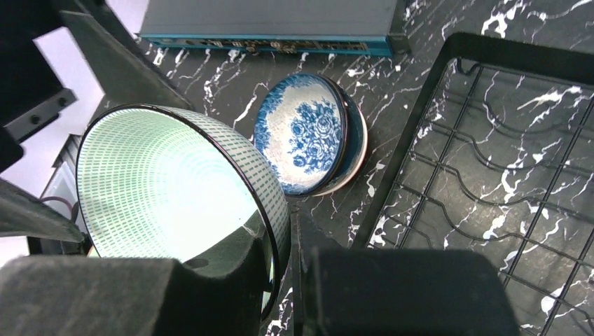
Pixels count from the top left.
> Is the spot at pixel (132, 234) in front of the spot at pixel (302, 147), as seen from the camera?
yes
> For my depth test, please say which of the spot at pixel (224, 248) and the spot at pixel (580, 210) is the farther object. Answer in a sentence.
The spot at pixel (580, 210) is further.
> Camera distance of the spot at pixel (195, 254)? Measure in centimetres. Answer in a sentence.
It's roughly 16.3 cm from the lens.
